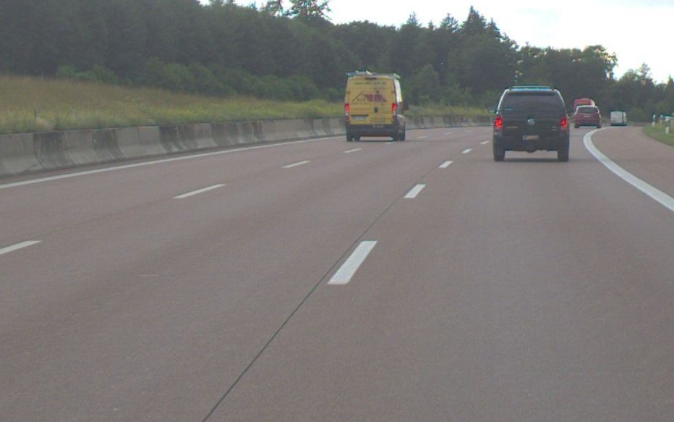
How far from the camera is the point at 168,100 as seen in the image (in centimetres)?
7078

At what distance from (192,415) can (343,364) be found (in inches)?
95.9

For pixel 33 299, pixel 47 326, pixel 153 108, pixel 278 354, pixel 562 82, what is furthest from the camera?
pixel 153 108

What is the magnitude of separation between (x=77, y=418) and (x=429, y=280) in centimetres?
879

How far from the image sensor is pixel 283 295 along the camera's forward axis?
61.5ft

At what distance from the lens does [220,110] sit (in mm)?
79371

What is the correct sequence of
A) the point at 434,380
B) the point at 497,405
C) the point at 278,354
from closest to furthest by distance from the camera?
the point at 497,405 < the point at 434,380 < the point at 278,354

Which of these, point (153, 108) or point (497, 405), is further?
point (153, 108)

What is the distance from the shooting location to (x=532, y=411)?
39.3 feet

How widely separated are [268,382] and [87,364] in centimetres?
148

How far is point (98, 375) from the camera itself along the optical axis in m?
13.5

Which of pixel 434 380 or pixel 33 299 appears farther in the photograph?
pixel 33 299

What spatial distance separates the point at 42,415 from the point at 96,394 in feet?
2.39

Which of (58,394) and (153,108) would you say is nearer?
(58,394)

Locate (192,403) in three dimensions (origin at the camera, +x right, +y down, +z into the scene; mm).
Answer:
(-708, 939, 12252)

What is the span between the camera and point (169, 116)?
6805 cm

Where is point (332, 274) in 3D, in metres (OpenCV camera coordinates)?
(-0.04, 0.53, 20.71)

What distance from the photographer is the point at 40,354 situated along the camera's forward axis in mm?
14708

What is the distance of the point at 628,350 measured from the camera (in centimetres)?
1484

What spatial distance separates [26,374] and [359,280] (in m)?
7.00

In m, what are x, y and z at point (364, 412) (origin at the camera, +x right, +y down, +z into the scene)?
(0.13, 0.96, 11.94)

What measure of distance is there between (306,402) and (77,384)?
1.43 m

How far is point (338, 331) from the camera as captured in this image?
52.2 ft
